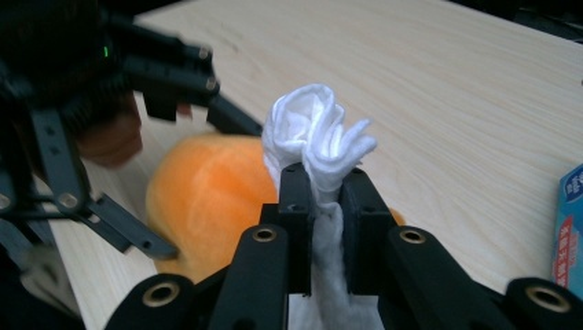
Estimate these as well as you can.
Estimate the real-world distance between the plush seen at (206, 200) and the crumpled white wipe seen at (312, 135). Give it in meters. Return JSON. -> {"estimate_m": 0.045}
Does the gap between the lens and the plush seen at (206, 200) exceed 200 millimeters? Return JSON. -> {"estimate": false}
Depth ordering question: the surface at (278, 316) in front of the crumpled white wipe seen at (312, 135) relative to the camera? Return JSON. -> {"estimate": true}
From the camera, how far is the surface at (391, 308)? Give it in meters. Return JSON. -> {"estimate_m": 0.067}
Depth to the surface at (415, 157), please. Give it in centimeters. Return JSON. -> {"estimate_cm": 27.2}
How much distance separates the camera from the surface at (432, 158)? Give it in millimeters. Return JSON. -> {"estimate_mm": 270}
